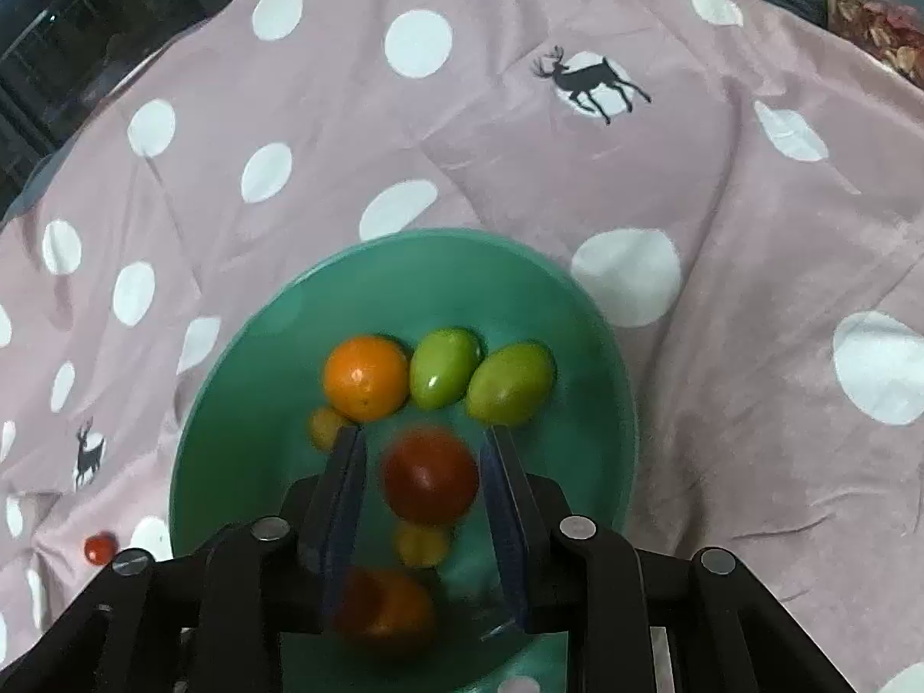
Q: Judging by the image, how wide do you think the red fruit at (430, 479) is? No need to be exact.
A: 2cm
